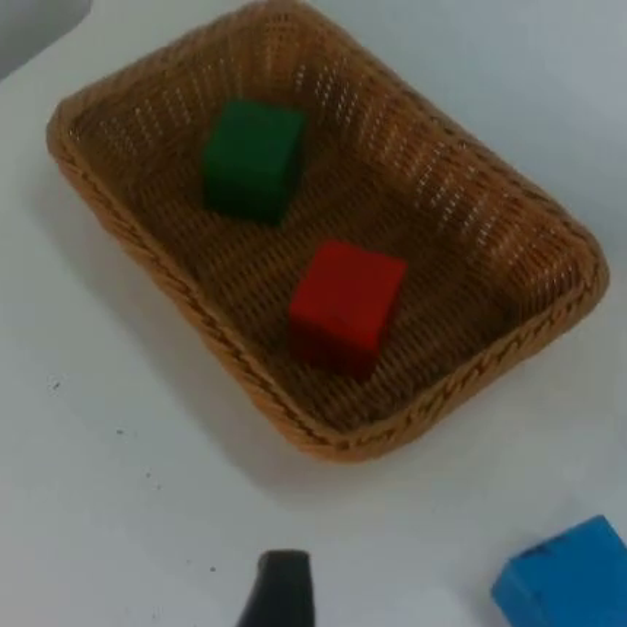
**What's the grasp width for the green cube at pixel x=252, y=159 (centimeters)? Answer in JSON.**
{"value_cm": 6.0}

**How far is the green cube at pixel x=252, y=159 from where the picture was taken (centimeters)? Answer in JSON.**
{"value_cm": 51.5}

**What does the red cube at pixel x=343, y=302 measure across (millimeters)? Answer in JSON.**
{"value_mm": 51}

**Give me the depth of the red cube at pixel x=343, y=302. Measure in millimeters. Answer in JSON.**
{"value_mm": 463}

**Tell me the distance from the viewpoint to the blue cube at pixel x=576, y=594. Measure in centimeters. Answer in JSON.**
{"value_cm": 39.3}

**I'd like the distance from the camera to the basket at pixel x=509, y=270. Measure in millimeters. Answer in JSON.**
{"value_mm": 512}

